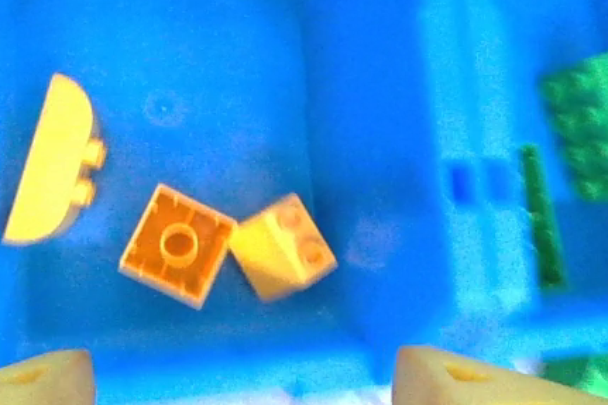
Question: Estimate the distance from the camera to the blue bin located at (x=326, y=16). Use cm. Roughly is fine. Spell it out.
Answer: twenty-two centimetres

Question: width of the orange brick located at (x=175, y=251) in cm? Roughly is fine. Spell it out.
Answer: three centimetres

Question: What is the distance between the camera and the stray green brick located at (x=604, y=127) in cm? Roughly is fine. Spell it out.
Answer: twenty-four centimetres

